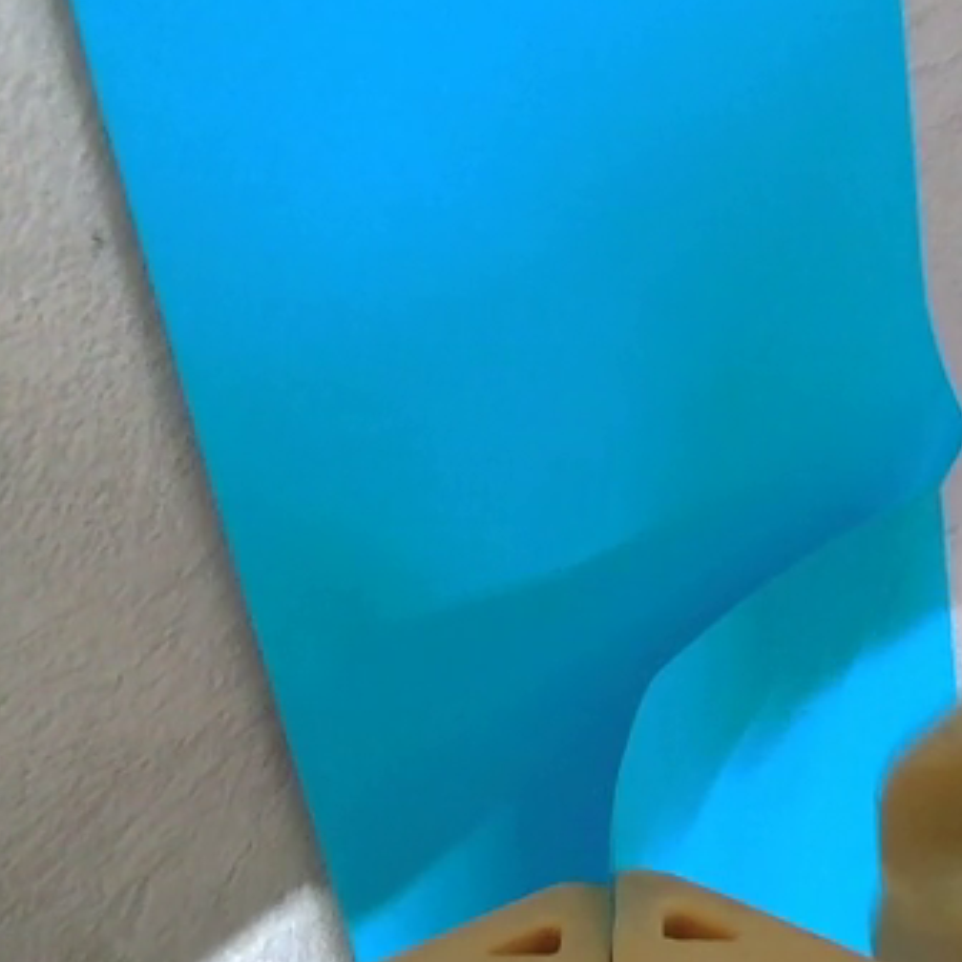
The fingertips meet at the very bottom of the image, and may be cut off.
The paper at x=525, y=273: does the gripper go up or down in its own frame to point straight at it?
up
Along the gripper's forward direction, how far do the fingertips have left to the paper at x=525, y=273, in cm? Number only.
3.8
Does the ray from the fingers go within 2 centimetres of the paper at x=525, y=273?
no
